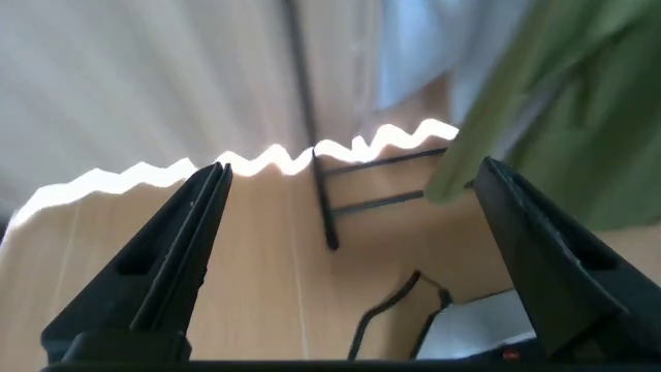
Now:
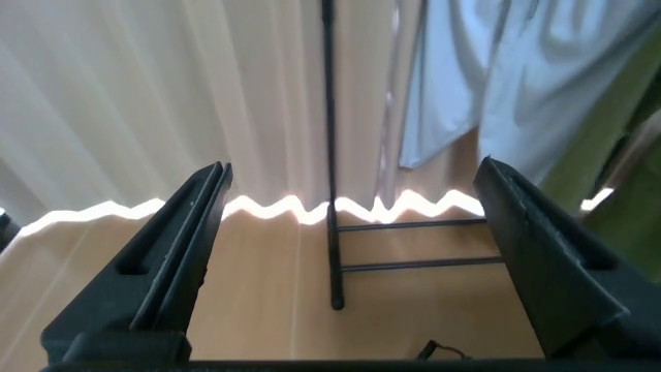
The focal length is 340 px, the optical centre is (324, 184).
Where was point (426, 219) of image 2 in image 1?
[405, 152]
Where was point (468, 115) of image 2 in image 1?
[441, 59]
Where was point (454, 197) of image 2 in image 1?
[431, 127]
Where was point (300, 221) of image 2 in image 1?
[284, 172]
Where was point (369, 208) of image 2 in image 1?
[350, 147]
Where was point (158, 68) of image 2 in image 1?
[109, 48]
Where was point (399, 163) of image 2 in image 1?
[375, 107]
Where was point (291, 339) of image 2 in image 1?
[296, 280]
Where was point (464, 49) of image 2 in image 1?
out of view
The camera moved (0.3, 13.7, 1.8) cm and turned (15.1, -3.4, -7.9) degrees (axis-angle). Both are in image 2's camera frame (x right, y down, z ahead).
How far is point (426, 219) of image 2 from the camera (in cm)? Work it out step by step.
Match in image 1: (405, 152)
Lens distortion: small
With the camera's turn undone = (405, 152) rotated by (-15.1, 3.4, 7.9) degrees = (426, 256)
Shift in y = 256 - 219 = 37 px
Pixels from centre = 256 - 184 = 72 px
Depth = (focal length * move down - pixels from centre * move ahead) / shift = (340 * 13.7 - 72 * 1.8) / 37 = (4658 - 129.6) / 37 = 4528.4 / 37 = 122.4 cm
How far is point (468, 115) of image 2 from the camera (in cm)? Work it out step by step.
Match in image 1: (441, 59)
Lens distortion: small
With the camera's turn undone = (441, 59) rotated by (-15.1, 3.4, 7.9) degrees = (467, 170)
Shift in y = 170 - 115 = 55 px
Pixels from centre = 170 - 184 = -14 px
Depth = (focal length * move down - pixels from centre * move ahead) / shift = (340 * 13.7 - (-14) * 1.8) / 55 = (4658 - (-25.2)) / 55 = 4683.2 / 55 = 85.1 cm
